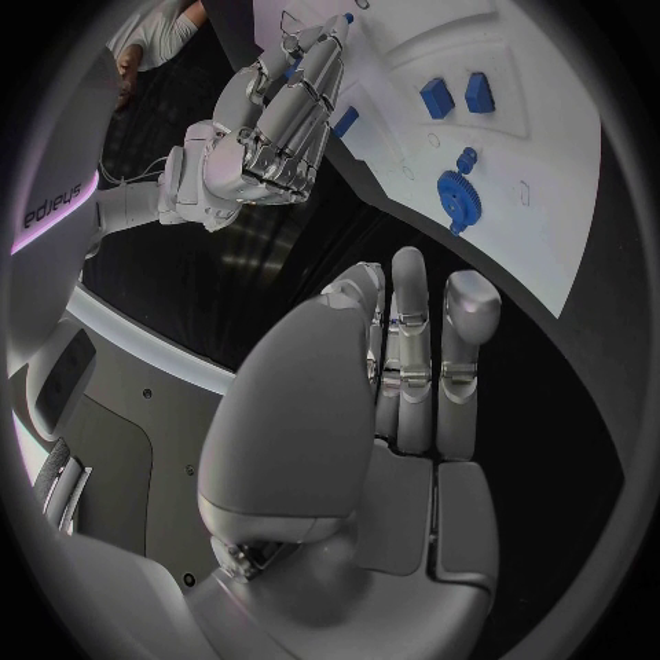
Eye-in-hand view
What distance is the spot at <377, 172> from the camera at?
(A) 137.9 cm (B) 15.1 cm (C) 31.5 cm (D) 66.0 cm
(C) 31.5 cm
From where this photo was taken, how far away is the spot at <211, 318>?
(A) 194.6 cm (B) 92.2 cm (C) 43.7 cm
(B) 92.2 cm
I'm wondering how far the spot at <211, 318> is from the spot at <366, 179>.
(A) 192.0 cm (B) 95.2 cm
(B) 95.2 cm
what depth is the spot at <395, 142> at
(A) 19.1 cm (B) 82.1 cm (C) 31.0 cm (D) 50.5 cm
(A) 19.1 cm
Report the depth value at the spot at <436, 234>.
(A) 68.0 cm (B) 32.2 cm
(B) 32.2 cm
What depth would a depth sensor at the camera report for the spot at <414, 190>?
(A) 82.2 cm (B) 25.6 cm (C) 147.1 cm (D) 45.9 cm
(B) 25.6 cm
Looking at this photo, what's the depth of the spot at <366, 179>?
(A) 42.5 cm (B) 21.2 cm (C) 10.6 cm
(A) 42.5 cm
